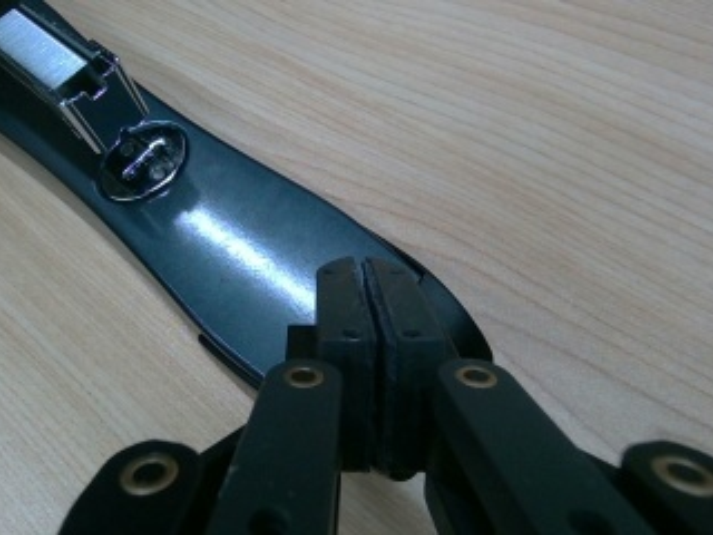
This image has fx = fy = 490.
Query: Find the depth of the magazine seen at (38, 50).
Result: ~0.124m
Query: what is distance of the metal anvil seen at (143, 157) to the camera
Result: ~0.140m
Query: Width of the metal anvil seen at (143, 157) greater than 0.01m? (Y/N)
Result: Y
